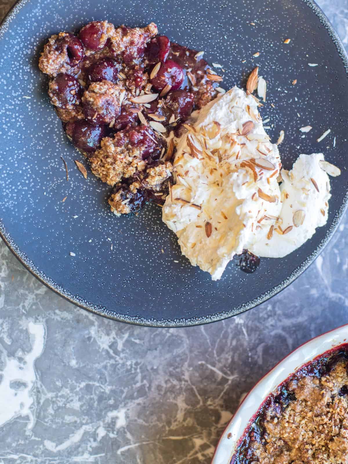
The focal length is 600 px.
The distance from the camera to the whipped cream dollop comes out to 351 mm.
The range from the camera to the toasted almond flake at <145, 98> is 365 mm.
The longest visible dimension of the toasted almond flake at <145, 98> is 17 mm.
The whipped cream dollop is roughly 100 mm across.
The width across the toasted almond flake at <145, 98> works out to 5 mm.
